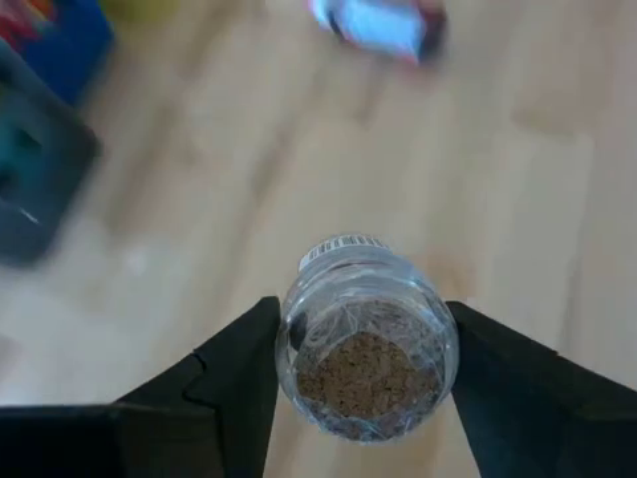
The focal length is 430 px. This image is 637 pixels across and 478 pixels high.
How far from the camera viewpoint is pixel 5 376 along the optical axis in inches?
10.56

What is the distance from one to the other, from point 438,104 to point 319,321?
0.219 metres

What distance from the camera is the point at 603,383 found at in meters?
0.064

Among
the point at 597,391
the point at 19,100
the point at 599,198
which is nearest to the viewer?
the point at 597,391

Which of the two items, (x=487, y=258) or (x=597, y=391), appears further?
(x=487, y=258)

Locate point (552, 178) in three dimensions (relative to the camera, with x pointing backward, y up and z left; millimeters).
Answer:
(-234, 33, -129)

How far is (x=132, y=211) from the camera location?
29.2 cm

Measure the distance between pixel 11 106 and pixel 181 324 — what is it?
195mm

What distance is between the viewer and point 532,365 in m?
0.070

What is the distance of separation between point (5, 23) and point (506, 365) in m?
0.409

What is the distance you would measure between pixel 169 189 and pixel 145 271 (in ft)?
0.192

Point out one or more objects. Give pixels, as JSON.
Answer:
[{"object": "small clear jar", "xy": [365, 348]}]

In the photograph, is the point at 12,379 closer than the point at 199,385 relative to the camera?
No

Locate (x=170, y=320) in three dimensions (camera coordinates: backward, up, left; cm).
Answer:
(-25.6, -4.9, 8.8)

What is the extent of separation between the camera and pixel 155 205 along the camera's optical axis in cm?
29.0

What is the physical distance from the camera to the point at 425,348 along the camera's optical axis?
0.284 ft

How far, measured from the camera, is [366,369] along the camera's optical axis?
8.7 centimetres

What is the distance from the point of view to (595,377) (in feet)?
0.218
